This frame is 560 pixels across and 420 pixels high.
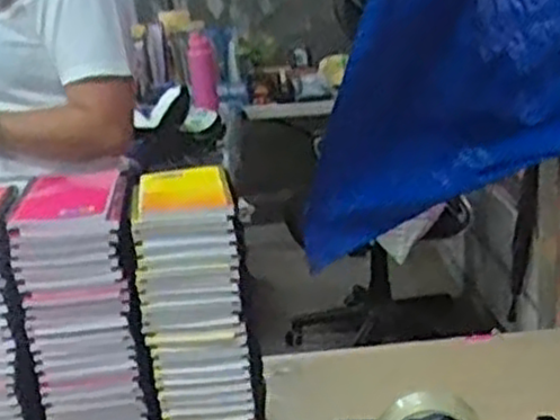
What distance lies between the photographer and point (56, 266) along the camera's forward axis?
0.748 meters

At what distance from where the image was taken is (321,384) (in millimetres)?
1083

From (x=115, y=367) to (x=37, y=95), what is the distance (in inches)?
32.86

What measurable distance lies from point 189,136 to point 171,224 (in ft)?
7.247

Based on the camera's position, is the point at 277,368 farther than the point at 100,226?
Yes

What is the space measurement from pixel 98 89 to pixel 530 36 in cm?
107.2

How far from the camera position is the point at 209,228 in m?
0.743

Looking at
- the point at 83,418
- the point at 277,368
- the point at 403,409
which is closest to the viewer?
the point at 403,409

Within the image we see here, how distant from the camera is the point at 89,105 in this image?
150.3cm

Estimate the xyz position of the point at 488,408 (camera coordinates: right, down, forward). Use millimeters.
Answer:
(260, 248, 1022)

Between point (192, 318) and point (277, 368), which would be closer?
point (192, 318)

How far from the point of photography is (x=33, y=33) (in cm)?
146.1

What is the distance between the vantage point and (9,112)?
5.040 feet

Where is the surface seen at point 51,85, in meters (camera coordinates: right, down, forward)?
(-0.394, -0.215, 1.496)

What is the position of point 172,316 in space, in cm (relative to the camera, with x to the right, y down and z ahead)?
(-9.8, 9.9, 77.8)

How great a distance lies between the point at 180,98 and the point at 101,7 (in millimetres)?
1513

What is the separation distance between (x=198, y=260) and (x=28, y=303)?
6.13 inches

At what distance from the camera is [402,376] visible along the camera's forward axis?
108.0cm

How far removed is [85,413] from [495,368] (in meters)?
0.533

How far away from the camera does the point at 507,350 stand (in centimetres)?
109.6

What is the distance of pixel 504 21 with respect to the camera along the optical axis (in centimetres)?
195.1

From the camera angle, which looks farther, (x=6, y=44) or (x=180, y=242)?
(x=6, y=44)

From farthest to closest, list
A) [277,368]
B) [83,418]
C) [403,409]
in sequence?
[277,368] > [83,418] > [403,409]
